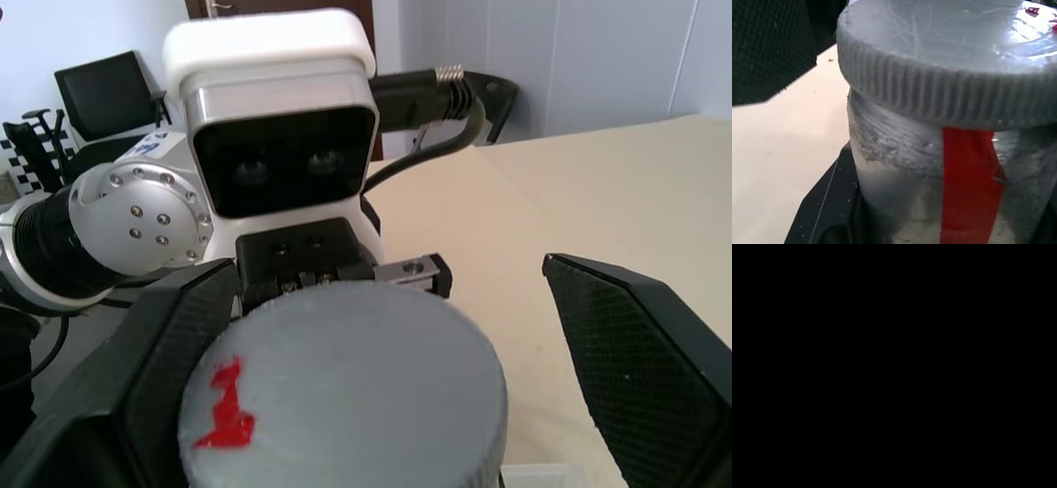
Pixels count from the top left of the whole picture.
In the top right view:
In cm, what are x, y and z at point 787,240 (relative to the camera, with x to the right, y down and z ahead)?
(-2.1, 2.3, 5.8)

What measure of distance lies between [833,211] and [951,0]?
54 millimetres

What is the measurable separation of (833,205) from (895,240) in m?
0.016

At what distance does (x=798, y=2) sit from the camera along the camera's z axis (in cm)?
7.0

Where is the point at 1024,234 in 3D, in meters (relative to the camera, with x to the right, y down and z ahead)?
(0.028, 0.024, 0.059)

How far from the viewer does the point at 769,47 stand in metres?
0.065

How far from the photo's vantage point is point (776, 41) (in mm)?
65

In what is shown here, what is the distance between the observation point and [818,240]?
0.183 feet

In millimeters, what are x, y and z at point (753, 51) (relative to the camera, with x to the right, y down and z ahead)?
(-30, -15, 63)

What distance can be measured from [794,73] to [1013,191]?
2.18 inches

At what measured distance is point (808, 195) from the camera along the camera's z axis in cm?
6.5

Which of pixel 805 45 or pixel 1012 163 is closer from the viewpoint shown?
pixel 1012 163

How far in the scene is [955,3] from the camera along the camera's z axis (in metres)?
0.064

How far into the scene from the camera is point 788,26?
68 millimetres

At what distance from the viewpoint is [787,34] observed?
6.8 centimetres

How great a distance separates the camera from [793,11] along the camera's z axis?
0.225 feet

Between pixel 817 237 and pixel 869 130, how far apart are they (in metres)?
0.023

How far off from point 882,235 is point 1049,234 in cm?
3.6
